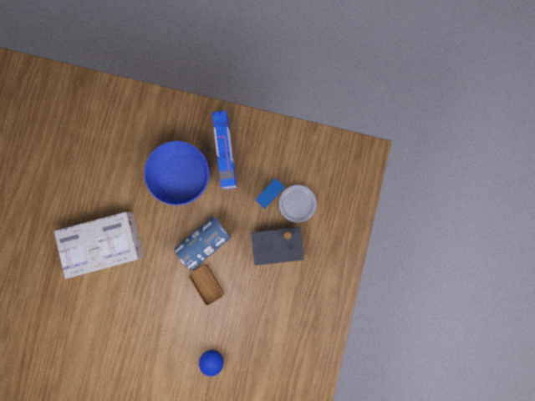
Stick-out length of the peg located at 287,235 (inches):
1.8 in
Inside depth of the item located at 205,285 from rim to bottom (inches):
0.8 in
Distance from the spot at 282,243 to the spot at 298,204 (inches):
4.2 in
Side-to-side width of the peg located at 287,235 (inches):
0.6 in
